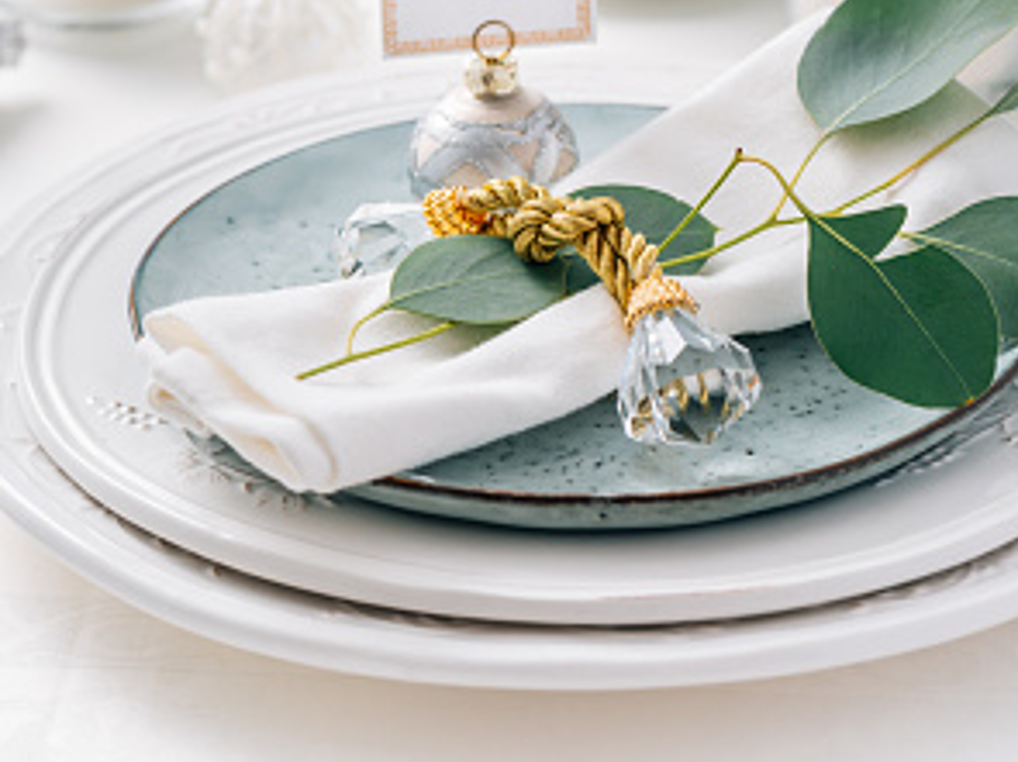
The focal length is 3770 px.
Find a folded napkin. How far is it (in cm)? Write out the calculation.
Position in the image: (574, 332)
Edges: (194, 429), (1009, 125)
Size in the image = √((1009 − 194)² + (429 − 125)²) = 870 px
Physical size ≈ 20.1 cm
Depth = focal length × physical size / size in the image = 3770 × 20.1 / 870 = 87.1 cm
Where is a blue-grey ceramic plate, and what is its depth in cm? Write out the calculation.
Position in the image: (581, 443)
Edges: (174, 222), (892, 470)
Size in the image = √((892 − 174)² + (470 − 222)²) = 760 px
Physical size ≈ 17.4 cm
Depth = focal length × physical size / size in the image = 3770 × 17.4 / 760 = 86.3 cm
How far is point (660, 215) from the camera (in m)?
0.916
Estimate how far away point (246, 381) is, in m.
0.849
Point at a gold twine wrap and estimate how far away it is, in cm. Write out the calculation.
Position in the image: (560, 232)
Edges: (429, 194), (695, 305)
Size in the image = √((695 − 429)² + (305 − 194)²) = 288 px
Physical size ≈ 6.8 cm
Depth = focal length × physical size / size in the image = 3770 × 6.8 / 288 = 89.0 cm
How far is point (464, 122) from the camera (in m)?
0.954
